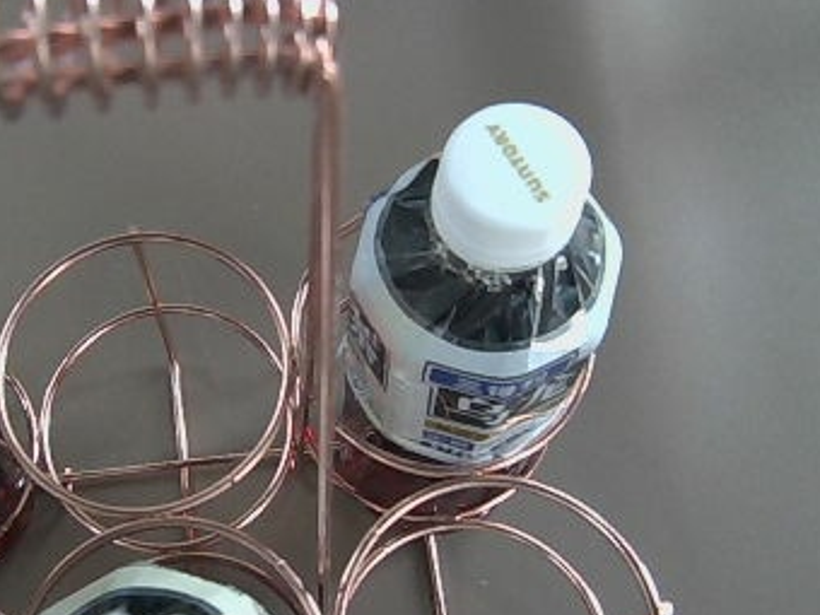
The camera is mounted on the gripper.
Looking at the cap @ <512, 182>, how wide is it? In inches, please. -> 1.2 inches
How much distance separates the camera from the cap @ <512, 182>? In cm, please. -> 22.7 centimetres
